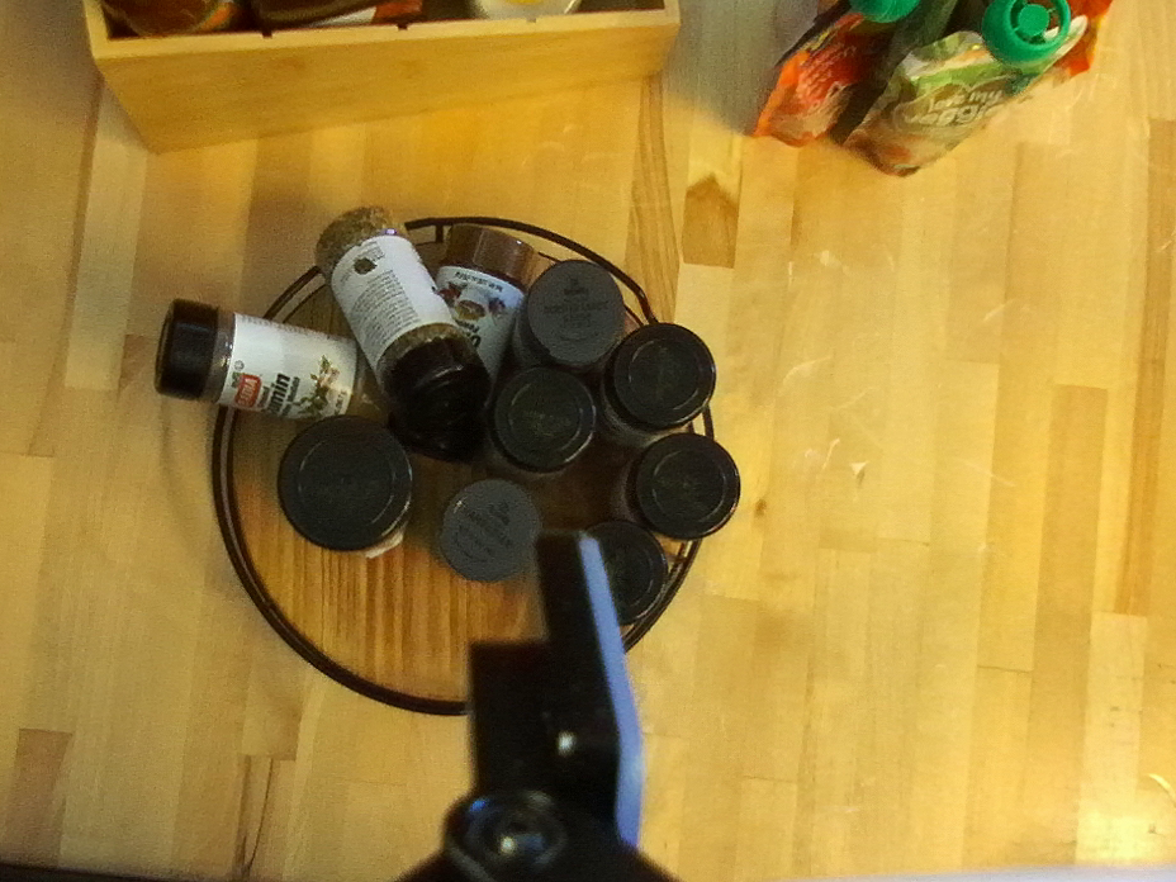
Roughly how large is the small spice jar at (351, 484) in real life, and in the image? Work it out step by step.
Physical size ≈ 5.4 cm
Opposite edges: (277, 473), (411, 494)
Apparent size = √((411 − 277)² + (494 − 473)²) = 136 px
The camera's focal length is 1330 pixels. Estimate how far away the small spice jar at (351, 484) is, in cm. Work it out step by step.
Depth = focal length × physical size ÷ apparent size = 1330 × 5.4 ÷ 136 = 52.8 cm
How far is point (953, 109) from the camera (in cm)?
61.4
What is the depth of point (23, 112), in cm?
69.8
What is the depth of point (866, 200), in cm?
69.2
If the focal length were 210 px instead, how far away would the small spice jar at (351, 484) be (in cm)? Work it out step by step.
Depth = focal length × physical size ÷ apparent size = 210 × 5.4 ÷ 136 = 8.3 cm
